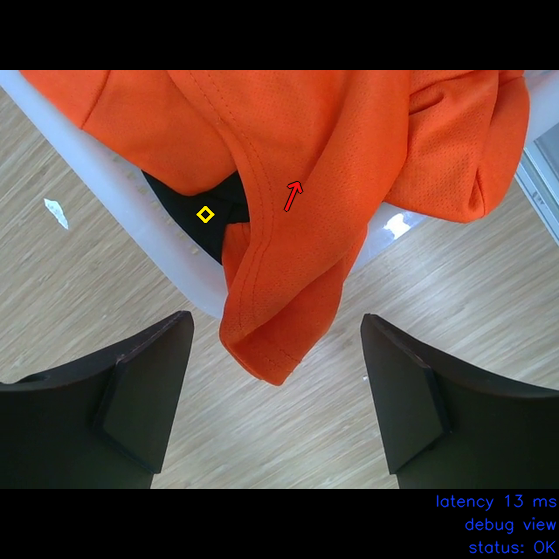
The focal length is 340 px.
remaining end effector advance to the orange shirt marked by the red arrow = 5 centimetres.
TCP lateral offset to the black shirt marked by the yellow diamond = Left 4 centimetres.
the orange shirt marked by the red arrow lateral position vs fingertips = Right 1 centimetre.
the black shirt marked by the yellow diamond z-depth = 19 centimetres.
